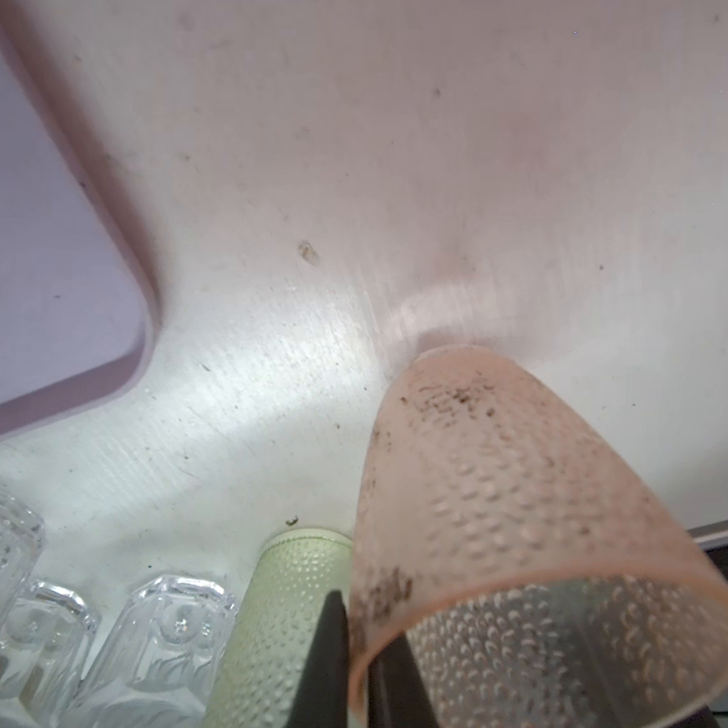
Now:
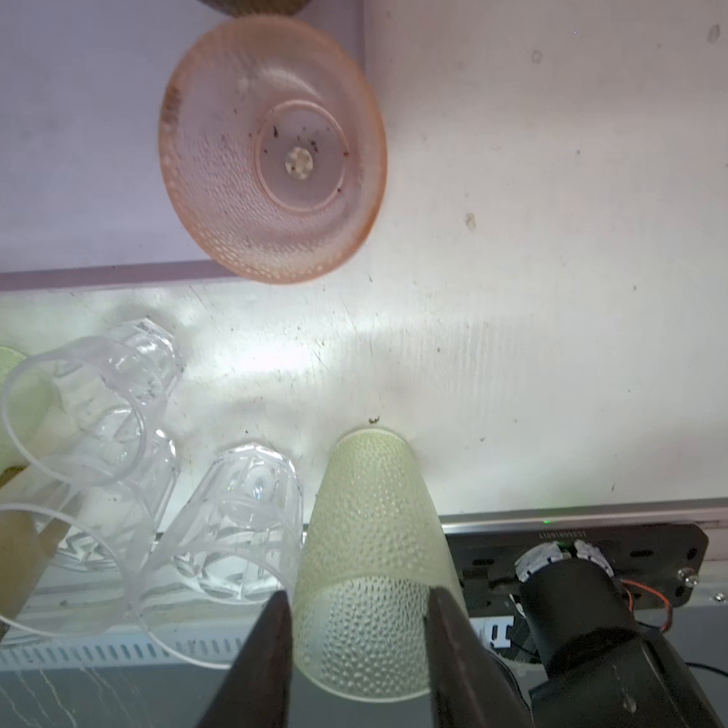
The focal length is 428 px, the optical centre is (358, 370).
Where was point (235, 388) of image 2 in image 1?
[111, 528]
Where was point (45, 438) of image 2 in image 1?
out of view
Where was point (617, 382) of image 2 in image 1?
[613, 397]
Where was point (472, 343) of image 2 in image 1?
[380, 406]
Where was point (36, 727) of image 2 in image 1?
out of view
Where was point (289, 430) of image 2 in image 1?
[197, 553]
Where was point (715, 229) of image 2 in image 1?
[721, 133]
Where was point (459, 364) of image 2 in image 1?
[373, 434]
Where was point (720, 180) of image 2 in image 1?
[711, 44]
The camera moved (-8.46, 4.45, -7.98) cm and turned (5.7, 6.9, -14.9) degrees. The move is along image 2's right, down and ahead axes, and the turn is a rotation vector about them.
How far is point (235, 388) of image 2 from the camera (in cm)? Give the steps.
Same point in image 1: (111, 528)
Lens distortion: small, but non-square pixels can throw off triangulation
Depth ≈ 26.5 cm
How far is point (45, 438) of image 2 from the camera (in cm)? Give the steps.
Same point in image 1: out of view, so can't triangulate
Depth ≈ 20.8 cm
